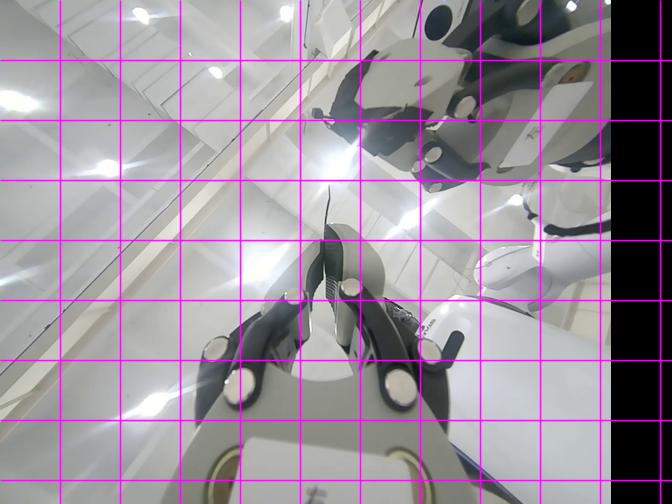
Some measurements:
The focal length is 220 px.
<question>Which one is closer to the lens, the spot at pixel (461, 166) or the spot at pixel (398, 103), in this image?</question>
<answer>the spot at pixel (398, 103)</answer>
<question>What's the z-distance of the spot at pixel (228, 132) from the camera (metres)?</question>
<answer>about 2.91 metres</answer>
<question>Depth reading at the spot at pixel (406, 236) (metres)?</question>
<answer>about 3.81 metres</answer>
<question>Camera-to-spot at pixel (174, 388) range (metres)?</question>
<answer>about 2.84 metres</answer>
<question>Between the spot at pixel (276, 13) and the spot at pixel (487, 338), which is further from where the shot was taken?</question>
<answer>the spot at pixel (276, 13)</answer>
